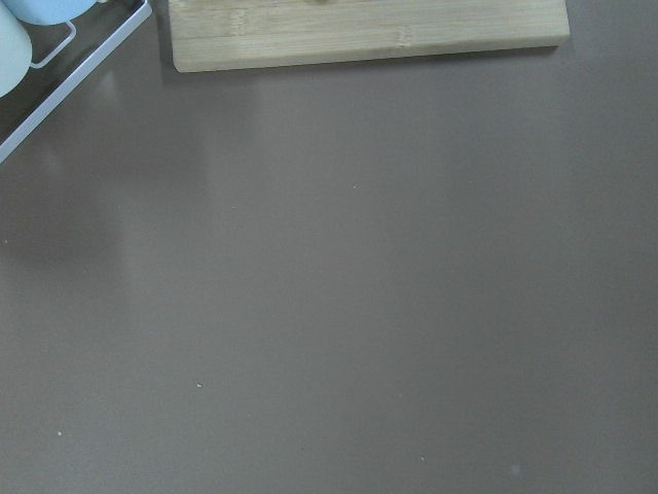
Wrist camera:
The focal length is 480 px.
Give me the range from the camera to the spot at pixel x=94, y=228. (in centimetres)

The camera is separated from the spot at pixel x=94, y=228 by 37.6 cm.

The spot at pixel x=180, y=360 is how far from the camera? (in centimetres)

In camera coordinates, the spot at pixel x=180, y=360 has a depth of 37.6 cm.

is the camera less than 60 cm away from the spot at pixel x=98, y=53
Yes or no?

Yes

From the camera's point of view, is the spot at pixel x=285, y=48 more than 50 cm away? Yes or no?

No

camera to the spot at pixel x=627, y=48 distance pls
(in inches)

The distance from the camera to the spot at pixel x=627, y=48 is 16.6 in.

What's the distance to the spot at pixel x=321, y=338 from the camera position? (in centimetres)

The spot at pixel x=321, y=338 appears at a camera distance of 38.6 cm.

